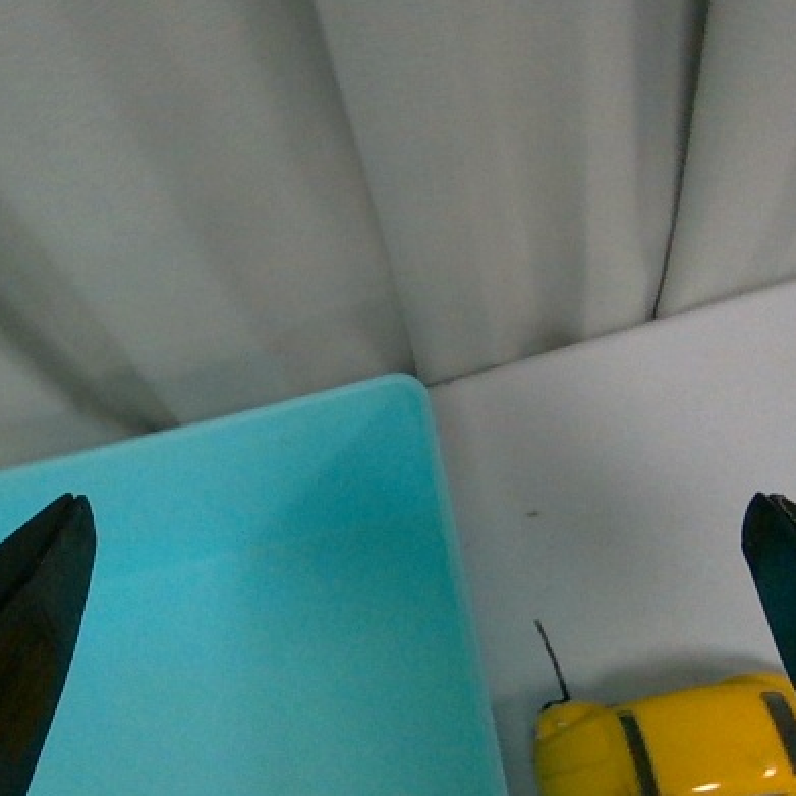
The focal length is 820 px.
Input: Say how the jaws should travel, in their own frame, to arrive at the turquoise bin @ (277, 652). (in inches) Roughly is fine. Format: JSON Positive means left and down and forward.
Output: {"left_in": 1, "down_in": 9, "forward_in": 7}
